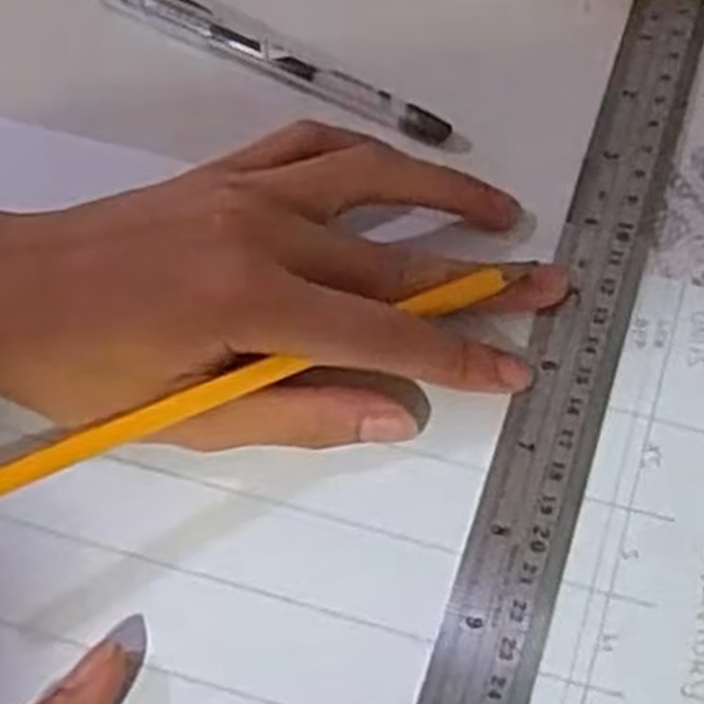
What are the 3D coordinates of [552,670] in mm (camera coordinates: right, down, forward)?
(53, 83, 274)

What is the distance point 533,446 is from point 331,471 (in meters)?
0.058

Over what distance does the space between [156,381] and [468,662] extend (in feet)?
0.365

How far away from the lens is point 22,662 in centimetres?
30.5

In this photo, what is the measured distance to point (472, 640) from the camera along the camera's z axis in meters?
0.282

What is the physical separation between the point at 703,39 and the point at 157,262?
195 mm

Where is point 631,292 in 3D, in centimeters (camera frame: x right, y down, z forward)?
(8.5, -1.8, 31.1)

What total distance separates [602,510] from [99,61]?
23.3 cm

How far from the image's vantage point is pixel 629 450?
293 mm

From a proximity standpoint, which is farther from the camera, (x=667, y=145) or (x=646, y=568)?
(x=667, y=145)

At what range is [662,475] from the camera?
0.947 feet

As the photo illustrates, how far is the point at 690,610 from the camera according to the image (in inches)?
10.76

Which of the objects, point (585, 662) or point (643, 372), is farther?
point (643, 372)

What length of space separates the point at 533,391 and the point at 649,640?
7.7cm

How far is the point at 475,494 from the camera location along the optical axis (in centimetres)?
29.7

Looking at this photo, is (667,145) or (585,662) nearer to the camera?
(585,662)

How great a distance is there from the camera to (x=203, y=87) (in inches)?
14.53

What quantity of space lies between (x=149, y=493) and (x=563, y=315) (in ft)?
0.424

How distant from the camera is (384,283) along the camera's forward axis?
0.305 m

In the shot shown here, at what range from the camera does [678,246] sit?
315mm

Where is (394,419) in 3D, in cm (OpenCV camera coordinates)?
(1.3, 1.9, 30.0)
